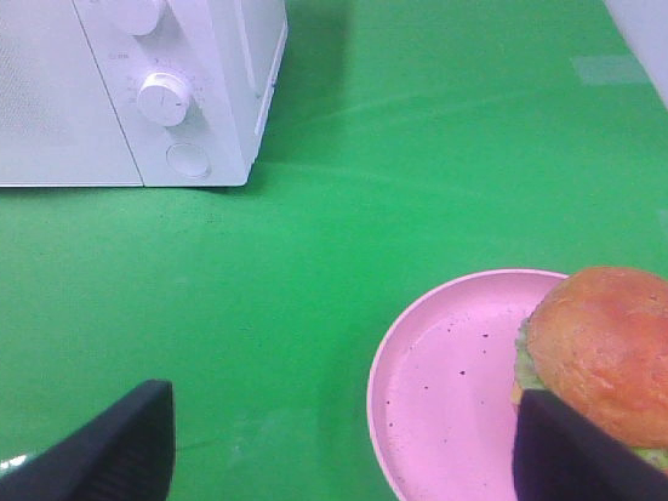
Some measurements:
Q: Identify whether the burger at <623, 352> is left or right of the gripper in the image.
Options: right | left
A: right
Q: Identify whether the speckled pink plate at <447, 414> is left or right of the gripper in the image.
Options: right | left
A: right
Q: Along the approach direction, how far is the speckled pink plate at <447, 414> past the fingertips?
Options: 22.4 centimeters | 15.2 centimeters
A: 22.4 centimeters
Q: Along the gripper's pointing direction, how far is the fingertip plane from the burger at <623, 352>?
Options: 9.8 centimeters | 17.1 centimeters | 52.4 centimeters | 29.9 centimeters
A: 17.1 centimeters
